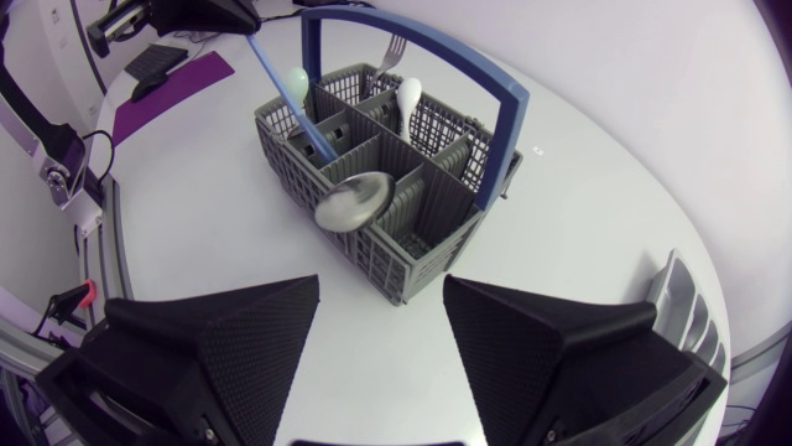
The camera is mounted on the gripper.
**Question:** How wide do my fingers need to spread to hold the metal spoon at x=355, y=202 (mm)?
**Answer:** Looks like 26 mm.

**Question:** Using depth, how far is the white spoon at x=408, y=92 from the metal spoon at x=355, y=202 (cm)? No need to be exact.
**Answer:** Estimated: 18 cm.

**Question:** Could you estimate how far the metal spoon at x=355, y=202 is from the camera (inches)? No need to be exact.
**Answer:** 5 in.

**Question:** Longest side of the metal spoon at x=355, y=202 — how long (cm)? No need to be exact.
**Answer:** Estimated 5 cm.

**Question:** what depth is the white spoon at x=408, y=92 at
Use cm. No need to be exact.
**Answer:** 27 cm, roughly.

